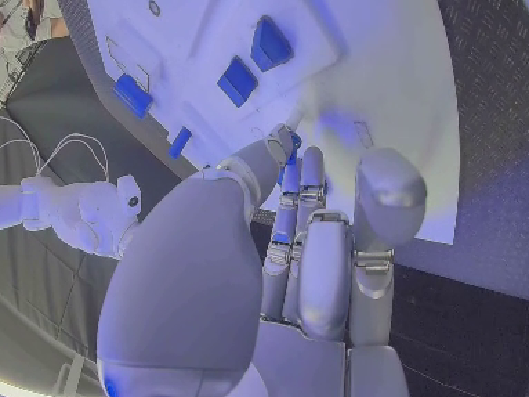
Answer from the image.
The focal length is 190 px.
Let's figure out how wide the small blue block at [236, 82] is. Roughly is fine.
2 centimeters
What's the depth to the small blue block at [236, 82]? Roughly is fine.
11 centimeters
